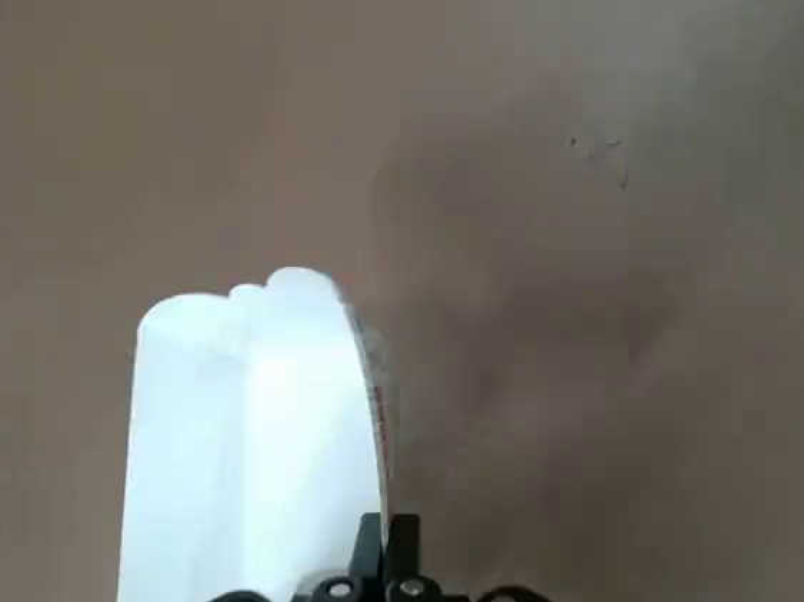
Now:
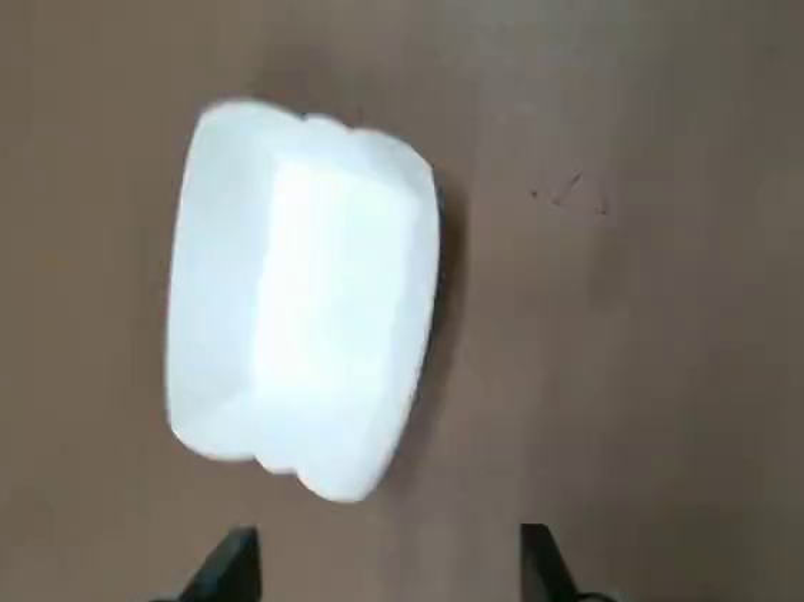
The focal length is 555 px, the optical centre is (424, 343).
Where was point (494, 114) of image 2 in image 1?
[567, 62]
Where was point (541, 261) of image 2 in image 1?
[549, 209]
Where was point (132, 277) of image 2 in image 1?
[189, 69]
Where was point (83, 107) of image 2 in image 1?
out of view
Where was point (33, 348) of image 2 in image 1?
[73, 96]
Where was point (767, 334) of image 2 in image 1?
[699, 347]
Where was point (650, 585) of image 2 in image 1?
[517, 509]
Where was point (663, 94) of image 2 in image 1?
[713, 108]
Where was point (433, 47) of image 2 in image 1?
out of view
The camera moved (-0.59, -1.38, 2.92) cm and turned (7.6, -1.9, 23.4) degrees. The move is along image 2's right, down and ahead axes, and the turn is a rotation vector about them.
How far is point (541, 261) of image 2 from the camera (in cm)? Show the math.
Same point in image 1: (549, 209)
Lens distortion: small
Corrected for the turn = (549, 209) rotated by (-7.6, 1.9, -23.4) degrees = (516, 241)
Disparity in x = 516 - 541 = -25 px
Pixels from centre = 516 - 424 = 92 px
Depth = (focal length × move right - pixels from centre × move ahead) / disparity = (555 × (-0.59) - 92 × 2.92) / (-25) = (-327.45 - 268.64) / (-25) = -596.09 / (-25) = 23.8 cm
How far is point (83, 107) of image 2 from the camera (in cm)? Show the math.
Same point in image 1: out of view, so can't triangulate
Depth ≈ 26.8 cm
